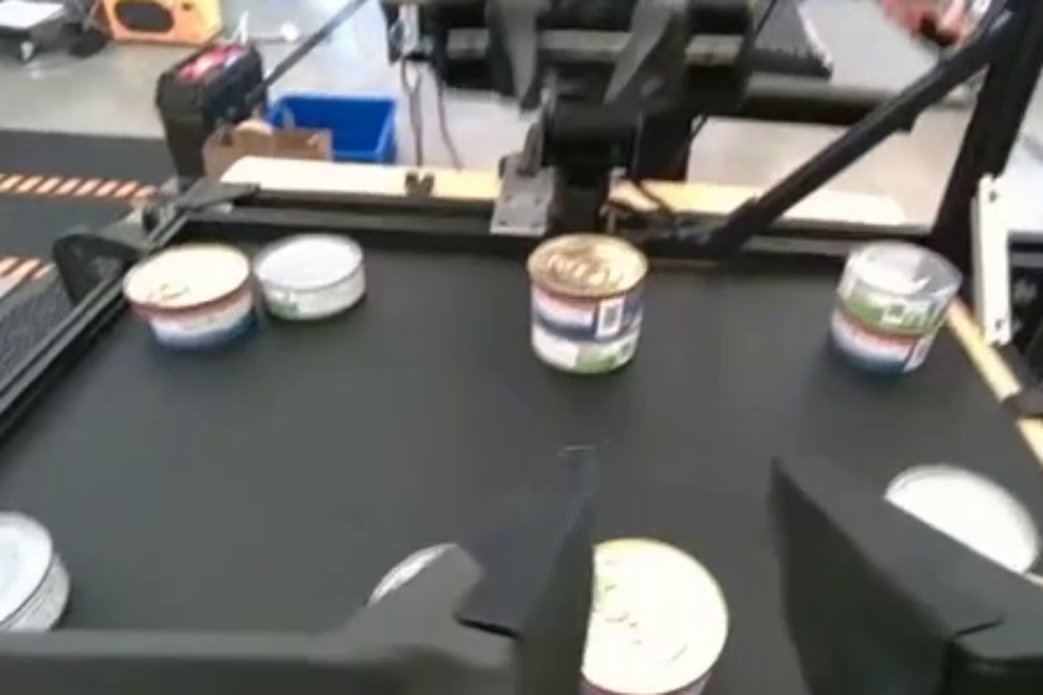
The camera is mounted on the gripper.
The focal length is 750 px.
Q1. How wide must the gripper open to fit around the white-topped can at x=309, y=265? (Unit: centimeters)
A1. My estimate is 8.3 cm.

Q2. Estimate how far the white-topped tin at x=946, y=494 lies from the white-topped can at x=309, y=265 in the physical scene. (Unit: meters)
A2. Straight line: 0.502 m.

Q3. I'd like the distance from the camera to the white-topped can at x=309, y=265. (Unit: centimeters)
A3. 61.2 cm.

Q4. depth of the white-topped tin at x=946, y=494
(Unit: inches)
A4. Somewhere near 17.7 in.

